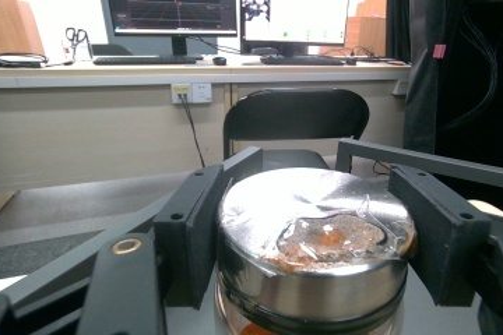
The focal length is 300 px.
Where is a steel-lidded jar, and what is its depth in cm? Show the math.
Pixel: (316, 228)
Endpoints: (218, 247), (406, 255)
Size in pixels = sqrt((406 - 218)^2 + (255 - 247)^2) = 188 px
True size ≈ 4.7 cm
Distance = focal length * true size / size in pixels = 300 * 4.7 / 188 = 7.5 cm
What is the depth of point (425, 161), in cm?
29.5
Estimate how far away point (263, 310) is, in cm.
7.3
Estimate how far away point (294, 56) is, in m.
1.735
